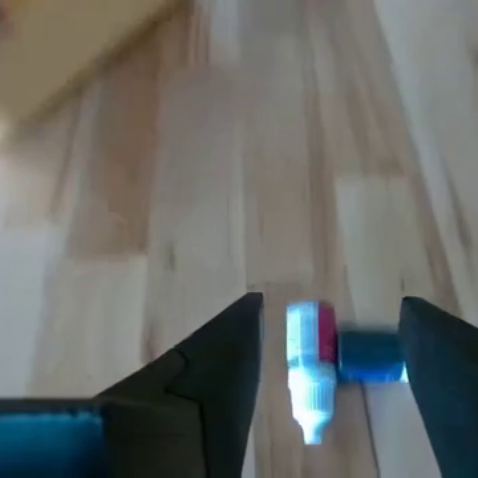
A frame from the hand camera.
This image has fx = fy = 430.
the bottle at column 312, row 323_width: 17 millimeters.
